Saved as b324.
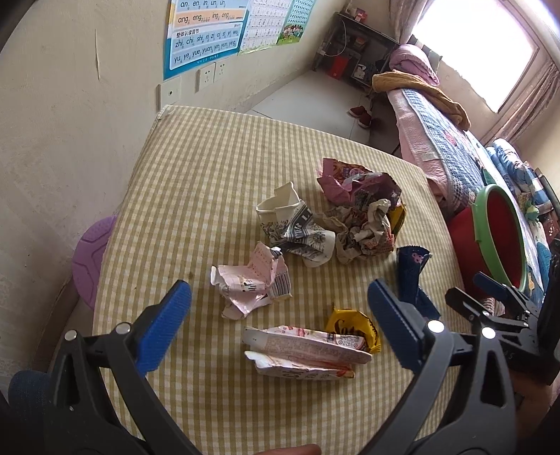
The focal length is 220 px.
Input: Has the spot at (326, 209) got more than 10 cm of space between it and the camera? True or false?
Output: True
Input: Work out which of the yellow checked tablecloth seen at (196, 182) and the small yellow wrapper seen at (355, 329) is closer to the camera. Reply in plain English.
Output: In the depth comparison of the yellow checked tablecloth seen at (196, 182) and the small yellow wrapper seen at (355, 329), the closer one is the small yellow wrapper.
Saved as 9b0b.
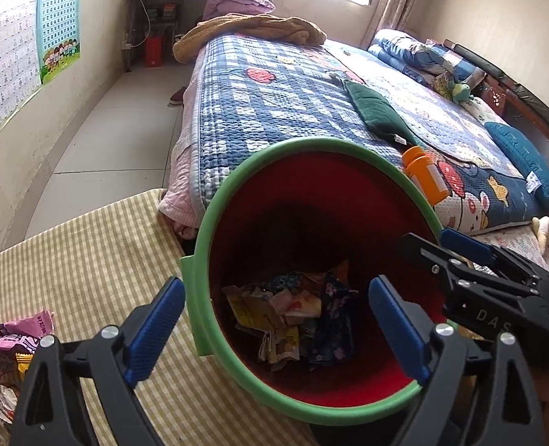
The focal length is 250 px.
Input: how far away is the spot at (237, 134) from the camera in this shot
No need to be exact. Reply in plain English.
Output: Relative to the camera, the spot at (237, 134) sits at a depth of 36 cm.
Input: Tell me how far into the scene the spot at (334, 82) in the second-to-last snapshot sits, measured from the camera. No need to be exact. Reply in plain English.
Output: Looking through the camera, the spot at (334, 82) in the second-to-last snapshot is about 179 cm away.
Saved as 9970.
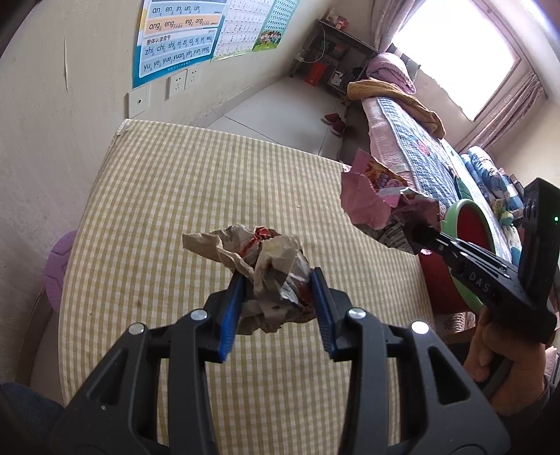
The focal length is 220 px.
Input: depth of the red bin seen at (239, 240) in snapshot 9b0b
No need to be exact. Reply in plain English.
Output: The red bin seen at (239, 240) in snapshot 9b0b sits 28 cm from the camera.
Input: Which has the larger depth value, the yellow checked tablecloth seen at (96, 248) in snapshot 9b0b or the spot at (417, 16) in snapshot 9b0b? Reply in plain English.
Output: Measured from the camera, the farther of the yellow checked tablecloth seen at (96, 248) in snapshot 9b0b and the spot at (417, 16) in snapshot 9b0b is the spot at (417, 16) in snapshot 9b0b.
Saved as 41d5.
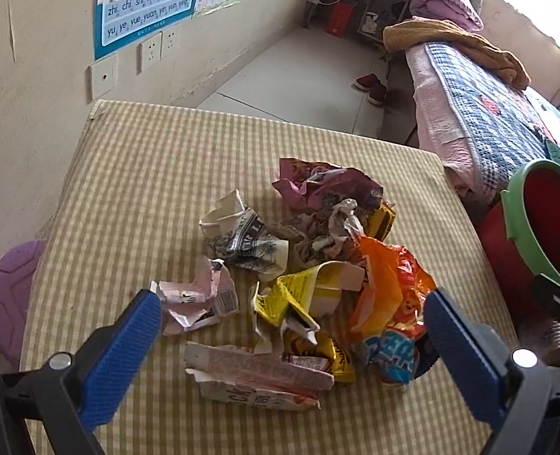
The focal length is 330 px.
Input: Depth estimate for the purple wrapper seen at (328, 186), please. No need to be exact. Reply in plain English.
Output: As far as I can tell, the purple wrapper seen at (328, 186) is 32 cm from the camera.
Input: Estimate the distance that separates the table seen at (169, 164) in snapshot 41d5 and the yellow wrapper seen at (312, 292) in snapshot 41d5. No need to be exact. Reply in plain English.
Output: Going straight from the table seen at (169, 164) in snapshot 41d5 to the yellow wrapper seen at (312, 292) in snapshot 41d5 covers 22 cm.
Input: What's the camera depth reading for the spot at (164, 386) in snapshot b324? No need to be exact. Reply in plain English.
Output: Measured from the camera, the spot at (164, 386) in snapshot b324 is 13 cm away.
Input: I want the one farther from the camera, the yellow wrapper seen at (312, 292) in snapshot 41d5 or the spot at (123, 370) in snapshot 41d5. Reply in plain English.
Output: Of the yellow wrapper seen at (312, 292) in snapshot 41d5 and the spot at (123, 370) in snapshot 41d5, the more remote from the camera is the yellow wrapper seen at (312, 292) in snapshot 41d5.
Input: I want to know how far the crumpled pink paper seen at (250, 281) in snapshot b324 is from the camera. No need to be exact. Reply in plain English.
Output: Relative to the camera, the crumpled pink paper seen at (250, 281) in snapshot b324 sits at a depth of 17 cm.
